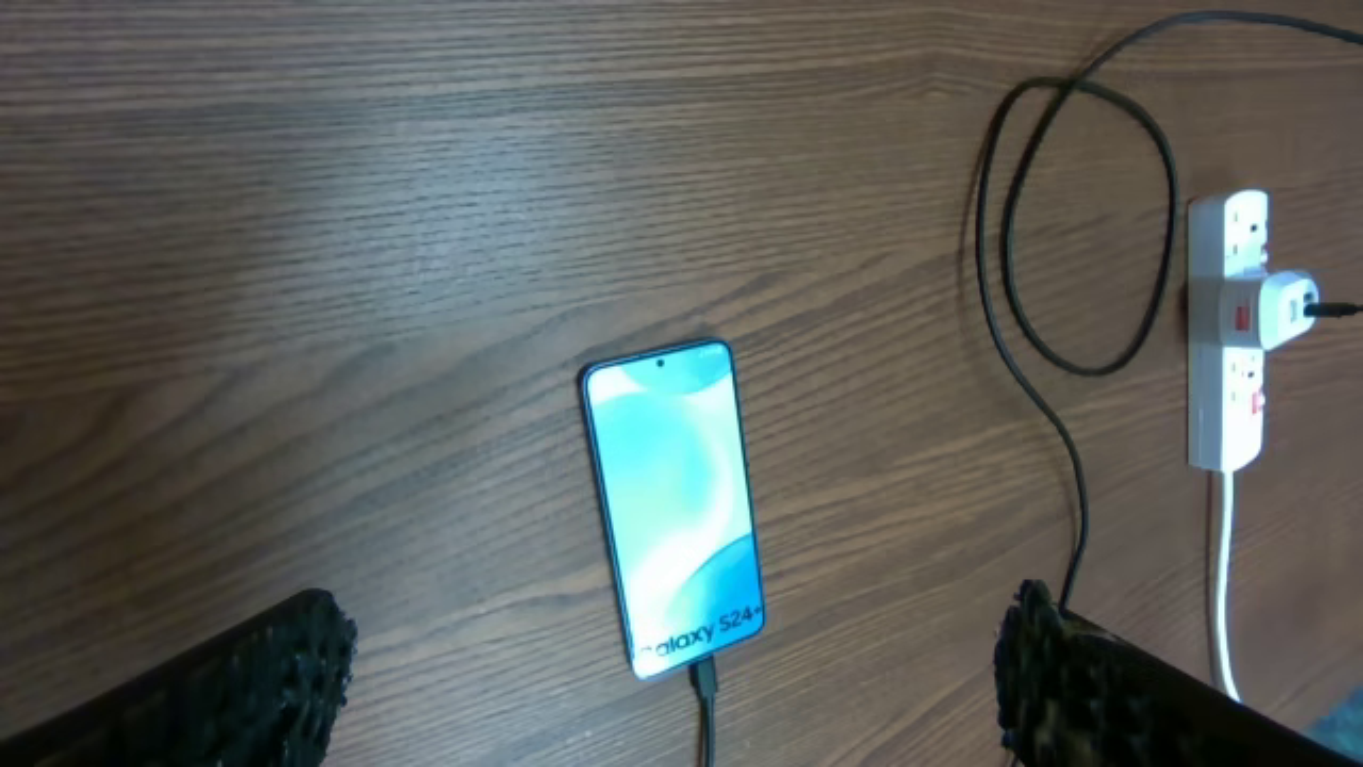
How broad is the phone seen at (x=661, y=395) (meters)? 0.07 meters or so.
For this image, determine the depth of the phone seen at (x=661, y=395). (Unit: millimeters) Roughly 318 millimeters.
